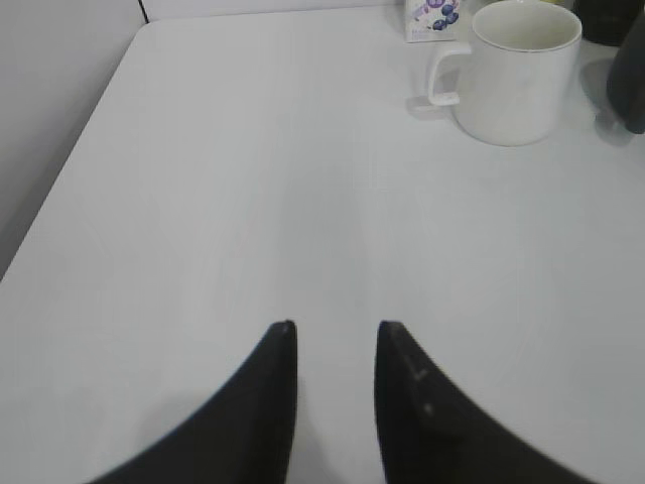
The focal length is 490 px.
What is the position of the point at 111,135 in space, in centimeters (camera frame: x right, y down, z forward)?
(-19.8, -8.4, 46.9)

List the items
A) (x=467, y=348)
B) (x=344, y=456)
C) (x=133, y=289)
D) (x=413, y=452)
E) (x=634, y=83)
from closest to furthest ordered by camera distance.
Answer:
(x=413, y=452), (x=344, y=456), (x=467, y=348), (x=133, y=289), (x=634, y=83)

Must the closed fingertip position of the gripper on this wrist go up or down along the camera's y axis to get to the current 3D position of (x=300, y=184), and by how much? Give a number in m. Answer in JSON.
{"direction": "up", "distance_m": 0.069}

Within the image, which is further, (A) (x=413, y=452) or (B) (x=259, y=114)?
(B) (x=259, y=114)

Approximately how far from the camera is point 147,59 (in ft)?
1.832

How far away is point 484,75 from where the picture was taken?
0.386 metres

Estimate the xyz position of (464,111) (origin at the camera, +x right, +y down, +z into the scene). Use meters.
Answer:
(0.122, -0.098, 0.429)

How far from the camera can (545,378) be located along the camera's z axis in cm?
28.2

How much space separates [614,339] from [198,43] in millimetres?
503

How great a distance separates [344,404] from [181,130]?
301 millimetres

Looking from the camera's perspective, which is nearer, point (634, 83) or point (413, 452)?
point (413, 452)

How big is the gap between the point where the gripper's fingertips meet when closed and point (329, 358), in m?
0.187

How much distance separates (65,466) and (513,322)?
0.270 meters

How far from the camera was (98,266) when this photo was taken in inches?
14.34

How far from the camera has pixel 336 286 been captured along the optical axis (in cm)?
33.5

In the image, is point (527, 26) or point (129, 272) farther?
point (527, 26)

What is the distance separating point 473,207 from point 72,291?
296mm

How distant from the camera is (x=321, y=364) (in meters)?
0.299

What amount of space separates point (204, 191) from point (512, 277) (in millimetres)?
245

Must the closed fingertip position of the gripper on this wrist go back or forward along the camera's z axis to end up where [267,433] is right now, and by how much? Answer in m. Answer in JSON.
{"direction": "back", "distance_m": 0.040}

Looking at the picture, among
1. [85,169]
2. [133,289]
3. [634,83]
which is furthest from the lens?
[85,169]

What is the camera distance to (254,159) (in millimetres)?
430

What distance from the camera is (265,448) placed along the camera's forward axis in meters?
0.077

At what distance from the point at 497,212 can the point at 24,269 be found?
0.351 meters

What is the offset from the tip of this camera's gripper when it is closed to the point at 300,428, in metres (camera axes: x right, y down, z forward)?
(-0.015, 0.077, 0.156)

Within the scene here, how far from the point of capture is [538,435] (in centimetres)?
26.3

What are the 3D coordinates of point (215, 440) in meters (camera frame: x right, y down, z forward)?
(-0.015, 0.031, 0.071)
